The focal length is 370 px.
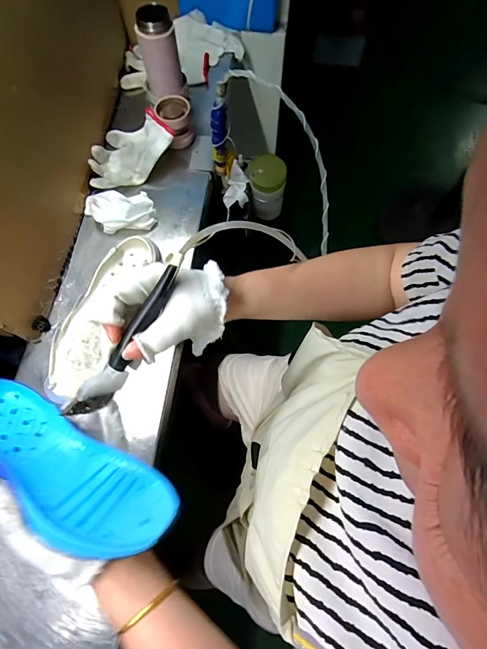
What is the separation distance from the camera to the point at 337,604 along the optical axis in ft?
0.687

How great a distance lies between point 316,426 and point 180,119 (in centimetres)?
64.3

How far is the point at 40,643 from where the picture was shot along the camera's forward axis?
1.524 feet

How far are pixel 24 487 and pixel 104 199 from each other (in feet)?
1.643

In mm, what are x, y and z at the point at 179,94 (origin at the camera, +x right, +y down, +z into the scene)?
(-122, -436, 707)

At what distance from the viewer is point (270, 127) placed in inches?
39.45

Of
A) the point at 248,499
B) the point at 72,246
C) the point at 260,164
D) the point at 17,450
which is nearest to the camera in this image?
the point at 17,450

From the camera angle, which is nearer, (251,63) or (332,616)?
(332,616)

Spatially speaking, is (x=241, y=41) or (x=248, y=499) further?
(x=241, y=41)

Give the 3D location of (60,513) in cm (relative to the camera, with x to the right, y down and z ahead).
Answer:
(-16.1, 16.5, 32.6)

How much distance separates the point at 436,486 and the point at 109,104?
89.0cm

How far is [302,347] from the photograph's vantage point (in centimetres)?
37.3

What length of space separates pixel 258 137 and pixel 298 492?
1.002 metres

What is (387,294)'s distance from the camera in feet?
1.297

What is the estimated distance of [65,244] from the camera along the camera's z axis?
0.645 metres

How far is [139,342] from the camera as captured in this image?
297 mm

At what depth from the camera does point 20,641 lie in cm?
46.4

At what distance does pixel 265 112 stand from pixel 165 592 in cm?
100.5

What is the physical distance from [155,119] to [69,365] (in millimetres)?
469

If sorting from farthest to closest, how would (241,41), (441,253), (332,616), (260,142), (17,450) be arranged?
(260,142) > (241,41) > (17,450) > (441,253) > (332,616)

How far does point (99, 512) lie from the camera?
13.21 inches

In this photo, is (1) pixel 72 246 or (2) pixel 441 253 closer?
(2) pixel 441 253

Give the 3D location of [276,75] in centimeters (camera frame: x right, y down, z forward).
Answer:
(8.3, -63.5, 95.0)
